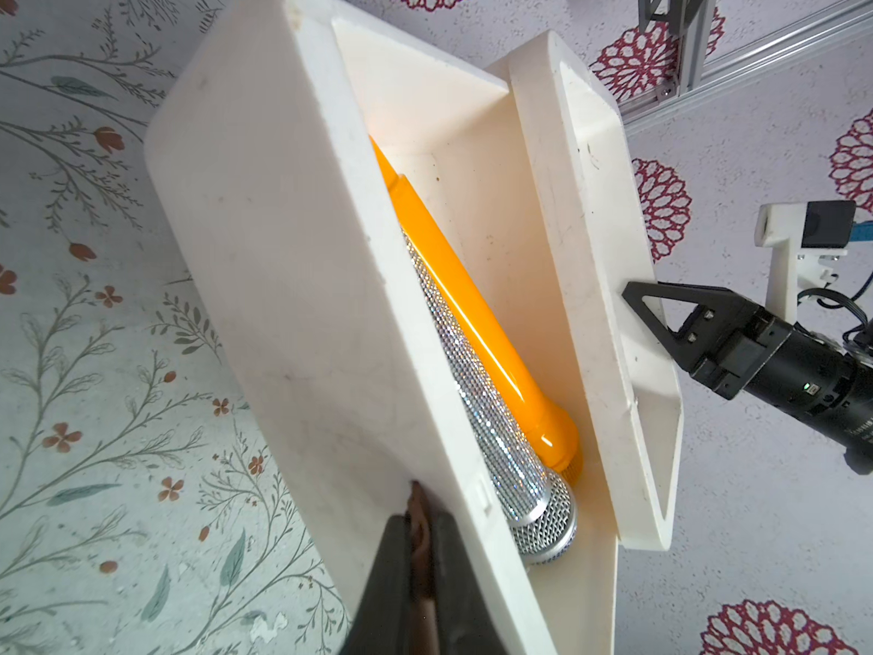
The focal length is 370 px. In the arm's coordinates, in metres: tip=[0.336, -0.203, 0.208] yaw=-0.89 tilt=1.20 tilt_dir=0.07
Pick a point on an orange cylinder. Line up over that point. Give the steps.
Orange cylinder: at (547, 426)
Where the gripper would land: (120, 509)
Offset right in the picture ~ 0.126 m
Offset up in the picture ~ 0.040 m
Picture right, in the arm's axes = (cos(yaw), sin(yaw)) = (cos(-0.89), sin(-0.89)) = (0.629, -0.777)
Picture up, in the arm's axes = (-sin(yaw), cos(yaw)) = (0.777, 0.629)
Move = offset right * picture right + offset up * picture up = 0.126 * (0.629, -0.777) + 0.040 * (0.777, 0.629) = (0.110, -0.073) m
New position = tip + move = (0.336, -0.203) + (0.110, -0.073) = (0.446, -0.276) m
Distance to move = sqrt(0.110**2 + (-0.073)**2) = 0.132 m
Lined up already (within 0.02 m)? 0.132 >= 0.02, so no
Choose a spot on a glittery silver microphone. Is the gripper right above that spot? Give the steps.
Glittery silver microphone: at (536, 496)
Where the gripper would land: (120, 509)
Offset right in the picture ~ 0.080 m
Offset up in the picture ~ 0.006 m
Picture right, in the arm's axes = (cos(yaw), sin(yaw)) = (cos(-0.89), sin(-0.89)) = (0.629, -0.777)
Picture up, in the arm's axes = (-sin(yaw), cos(yaw)) = (0.777, 0.629)
Move = offset right * picture right + offset up * picture up = 0.080 * (0.629, -0.777) + 0.006 * (0.777, 0.629) = (0.055, -0.058) m
New position = tip + move = (0.336, -0.203) + (0.055, -0.058) = (0.391, -0.261) m
Distance to move = sqrt(0.055**2 + (-0.058)**2) = 0.080 m
Lined up (within 0.02 m)? 0.080 >= 0.02, so no
